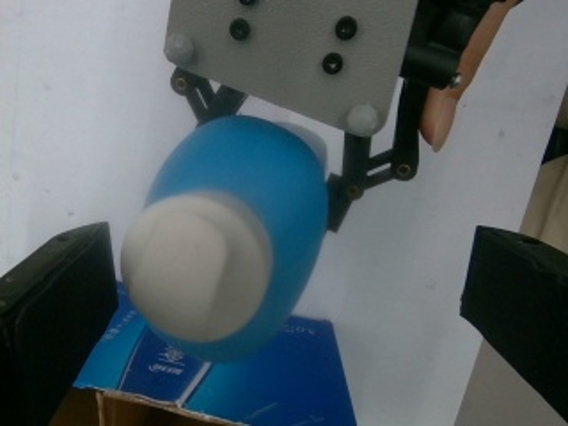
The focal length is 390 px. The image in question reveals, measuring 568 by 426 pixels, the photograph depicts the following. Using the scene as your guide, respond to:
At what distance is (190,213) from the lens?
76 millimetres

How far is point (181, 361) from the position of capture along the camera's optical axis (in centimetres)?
26.2

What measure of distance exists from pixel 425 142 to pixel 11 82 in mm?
387

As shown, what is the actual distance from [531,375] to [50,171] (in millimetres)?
394

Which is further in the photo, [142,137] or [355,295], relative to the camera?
[355,295]

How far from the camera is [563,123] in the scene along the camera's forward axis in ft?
1.84

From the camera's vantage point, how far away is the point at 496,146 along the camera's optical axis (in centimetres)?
35.7

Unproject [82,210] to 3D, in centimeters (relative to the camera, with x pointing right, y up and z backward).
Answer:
(-19.8, 0.3, -35.9)

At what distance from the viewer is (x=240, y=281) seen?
0.253 feet

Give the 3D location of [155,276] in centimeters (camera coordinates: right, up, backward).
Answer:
(-2.6, -1.3, -7.6)

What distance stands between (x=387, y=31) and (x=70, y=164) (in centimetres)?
35.4

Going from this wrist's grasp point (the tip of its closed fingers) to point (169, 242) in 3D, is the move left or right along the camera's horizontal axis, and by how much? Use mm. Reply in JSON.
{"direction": "left", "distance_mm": 23}

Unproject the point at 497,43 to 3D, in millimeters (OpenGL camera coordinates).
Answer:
(180, 144, -342)

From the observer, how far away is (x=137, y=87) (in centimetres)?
34.1

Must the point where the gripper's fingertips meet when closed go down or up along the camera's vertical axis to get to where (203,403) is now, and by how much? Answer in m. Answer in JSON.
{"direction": "down", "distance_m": 0.108}

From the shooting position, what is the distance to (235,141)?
103 millimetres

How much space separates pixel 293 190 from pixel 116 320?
9.97 inches

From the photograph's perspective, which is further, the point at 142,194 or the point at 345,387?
the point at 142,194

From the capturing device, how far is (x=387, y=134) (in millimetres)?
354

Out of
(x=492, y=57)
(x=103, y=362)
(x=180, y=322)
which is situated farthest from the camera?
(x=492, y=57)

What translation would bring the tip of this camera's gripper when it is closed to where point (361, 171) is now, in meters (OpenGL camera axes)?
(0.031, 0.024, -0.048)

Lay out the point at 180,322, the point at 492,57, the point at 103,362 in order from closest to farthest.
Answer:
the point at 180,322, the point at 103,362, the point at 492,57

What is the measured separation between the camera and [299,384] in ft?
0.89

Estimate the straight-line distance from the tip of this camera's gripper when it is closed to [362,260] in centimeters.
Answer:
27.3

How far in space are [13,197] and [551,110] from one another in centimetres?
50.3

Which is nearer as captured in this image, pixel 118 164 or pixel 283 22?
pixel 283 22

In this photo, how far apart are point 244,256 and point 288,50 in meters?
0.05
